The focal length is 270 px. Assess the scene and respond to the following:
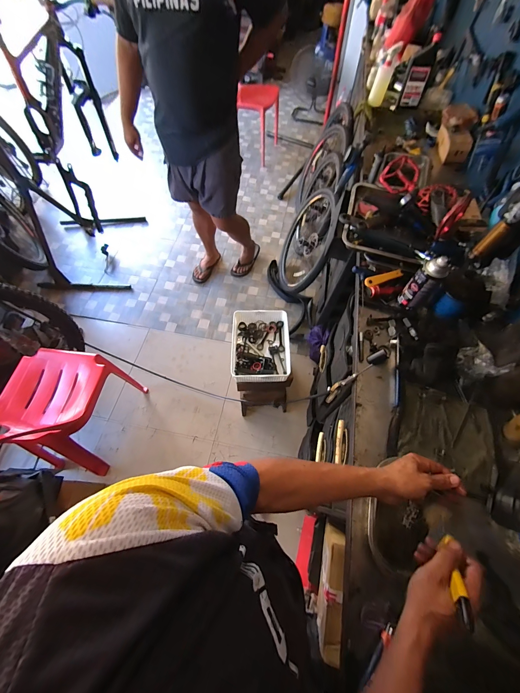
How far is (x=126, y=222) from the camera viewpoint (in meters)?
2.259

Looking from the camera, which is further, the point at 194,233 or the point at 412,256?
the point at 194,233

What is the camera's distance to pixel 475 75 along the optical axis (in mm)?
1145

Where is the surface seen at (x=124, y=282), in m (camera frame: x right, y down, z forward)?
(-0.975, -0.461, 1.975)

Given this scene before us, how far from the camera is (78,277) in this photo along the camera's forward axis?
1.981 meters

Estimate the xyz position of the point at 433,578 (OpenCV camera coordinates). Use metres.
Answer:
(0.250, 0.333, 0.393)

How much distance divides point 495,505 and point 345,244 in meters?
0.751

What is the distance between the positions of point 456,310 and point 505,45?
1.082 m

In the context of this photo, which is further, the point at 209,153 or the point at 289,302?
the point at 289,302

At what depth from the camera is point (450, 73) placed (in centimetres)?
136.9

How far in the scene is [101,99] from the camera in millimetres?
1832

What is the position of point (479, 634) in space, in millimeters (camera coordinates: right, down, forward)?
(378, 498, 472)

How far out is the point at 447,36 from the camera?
4.931ft

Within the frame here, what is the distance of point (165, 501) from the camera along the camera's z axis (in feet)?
0.730

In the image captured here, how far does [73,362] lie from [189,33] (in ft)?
4.362

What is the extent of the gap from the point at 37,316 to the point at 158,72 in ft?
4.064

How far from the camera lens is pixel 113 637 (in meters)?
0.145

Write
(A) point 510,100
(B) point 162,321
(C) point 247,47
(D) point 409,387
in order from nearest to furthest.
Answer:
1. (D) point 409,387
2. (A) point 510,100
3. (C) point 247,47
4. (B) point 162,321

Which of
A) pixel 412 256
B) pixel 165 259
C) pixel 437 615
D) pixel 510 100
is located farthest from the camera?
pixel 165 259

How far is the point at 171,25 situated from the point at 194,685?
151.3 centimetres

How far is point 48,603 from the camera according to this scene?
0.474ft

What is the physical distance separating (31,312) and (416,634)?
6.111ft
